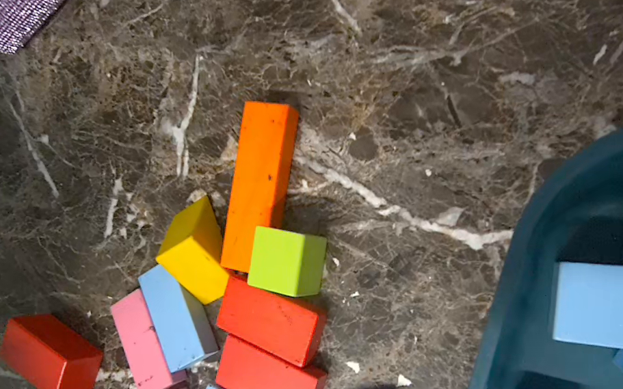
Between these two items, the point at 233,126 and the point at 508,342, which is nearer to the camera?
the point at 508,342

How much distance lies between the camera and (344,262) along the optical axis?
0.823 feet

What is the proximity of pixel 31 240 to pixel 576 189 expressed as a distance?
1.189 feet

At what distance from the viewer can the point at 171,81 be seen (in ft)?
1.034

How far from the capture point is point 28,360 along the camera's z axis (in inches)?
11.97

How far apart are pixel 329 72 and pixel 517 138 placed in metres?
0.106

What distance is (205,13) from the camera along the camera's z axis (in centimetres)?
31.0

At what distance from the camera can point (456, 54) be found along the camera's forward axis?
24.0 cm

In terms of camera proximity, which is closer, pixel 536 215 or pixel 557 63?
pixel 536 215

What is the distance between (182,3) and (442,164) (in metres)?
0.195

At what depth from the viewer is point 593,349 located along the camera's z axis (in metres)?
0.192

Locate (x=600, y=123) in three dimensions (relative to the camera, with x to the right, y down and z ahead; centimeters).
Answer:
(13.2, -2.9, 20.8)

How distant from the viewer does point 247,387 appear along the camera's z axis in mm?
250

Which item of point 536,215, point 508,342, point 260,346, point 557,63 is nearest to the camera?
point 536,215

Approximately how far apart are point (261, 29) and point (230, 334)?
6.59 inches

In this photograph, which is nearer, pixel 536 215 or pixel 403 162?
pixel 536 215

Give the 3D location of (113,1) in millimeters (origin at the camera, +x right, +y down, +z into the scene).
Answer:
(-132, -117, 344)

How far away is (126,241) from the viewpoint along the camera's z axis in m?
0.317

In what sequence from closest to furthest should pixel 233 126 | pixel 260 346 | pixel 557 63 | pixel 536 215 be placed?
pixel 536 215 < pixel 557 63 < pixel 260 346 < pixel 233 126

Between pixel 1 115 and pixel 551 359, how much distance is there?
1.352 ft

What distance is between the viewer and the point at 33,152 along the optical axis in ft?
1.193

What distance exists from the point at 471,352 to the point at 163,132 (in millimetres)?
227

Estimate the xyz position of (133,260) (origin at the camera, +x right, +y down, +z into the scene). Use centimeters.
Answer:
(-11.8, 4.4, 31.4)
